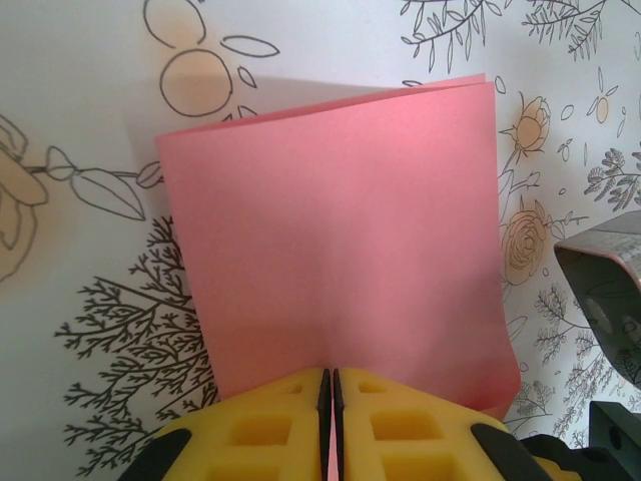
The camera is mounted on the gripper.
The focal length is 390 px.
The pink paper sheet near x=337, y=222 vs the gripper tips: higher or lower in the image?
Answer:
higher
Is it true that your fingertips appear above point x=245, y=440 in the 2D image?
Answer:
yes
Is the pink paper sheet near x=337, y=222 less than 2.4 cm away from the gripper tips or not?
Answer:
no
